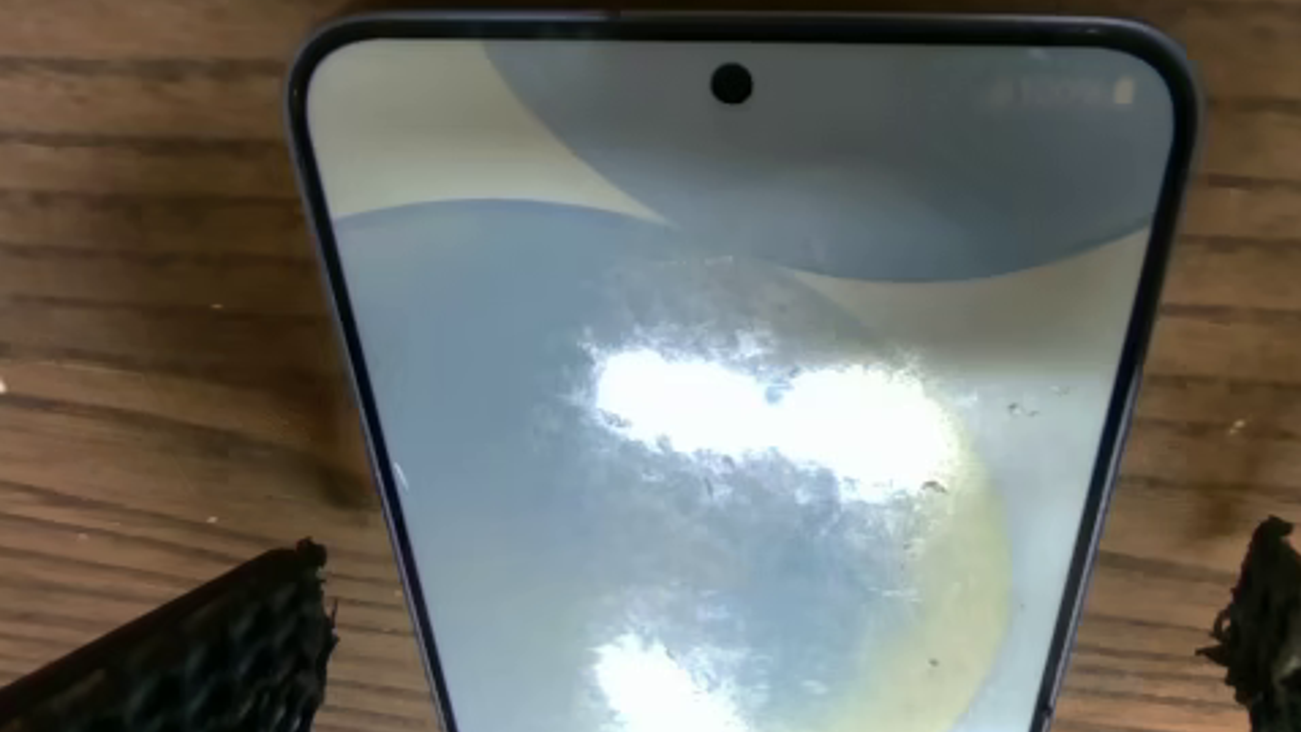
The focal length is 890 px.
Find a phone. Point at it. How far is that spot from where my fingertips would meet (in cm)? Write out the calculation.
Where the fingertips would meet: at (744, 602), depth ≈ 9.5 cm
Phone: at (747, 248), depth ≈ 8.1 cm
Forward = object depth - fingertip depth = 8.1 - 9.5 = -1.4 cm
Right of the fingertips ≈ 0.0 cm
Down from the fingertips ≈ -3.7 cm
Straight-line distance = √(forward² + right² + down²) = √((-1.4)² + 0.0² + (-3.7)²) = 4.0 cm
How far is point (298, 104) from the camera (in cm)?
7.6
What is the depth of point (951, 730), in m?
0.113
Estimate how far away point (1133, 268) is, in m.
0.082
